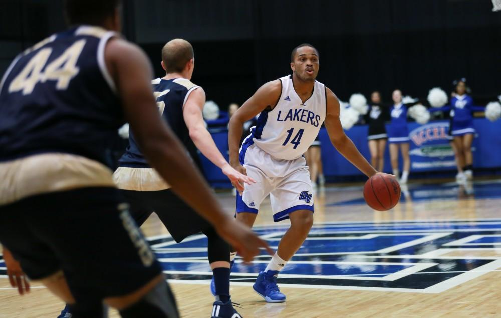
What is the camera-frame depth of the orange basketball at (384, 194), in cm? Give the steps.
Opposite edges: (382, 172), (382, 211)
Physical span across the line of sight ≈ 28.2 cm
Apparent span = 211 - 172 = 39 px
Focal length ≈ 1410 px
Distance = focal length · physical span / apparent span = 1410 · 28.2 / 39 = 1019.5 cm
